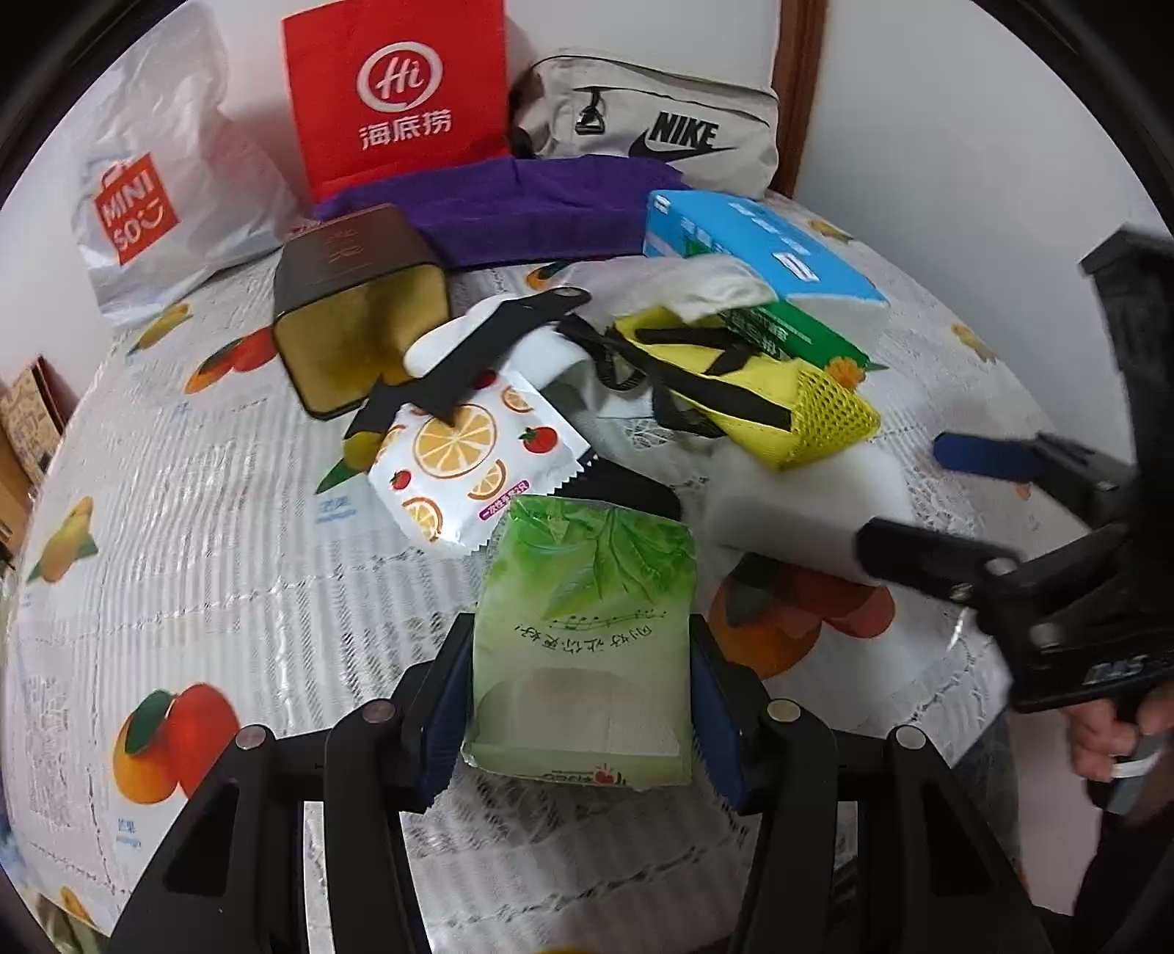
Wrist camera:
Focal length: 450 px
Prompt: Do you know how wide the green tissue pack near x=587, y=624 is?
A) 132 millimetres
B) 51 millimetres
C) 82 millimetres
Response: B

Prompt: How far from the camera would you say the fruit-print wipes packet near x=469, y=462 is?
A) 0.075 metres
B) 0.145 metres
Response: B

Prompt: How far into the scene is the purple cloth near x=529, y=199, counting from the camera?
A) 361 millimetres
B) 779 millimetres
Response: A

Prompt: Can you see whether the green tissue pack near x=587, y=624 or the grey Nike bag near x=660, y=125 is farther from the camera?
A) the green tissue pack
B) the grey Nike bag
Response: B

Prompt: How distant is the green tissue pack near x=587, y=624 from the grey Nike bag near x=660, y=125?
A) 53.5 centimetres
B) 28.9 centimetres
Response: A

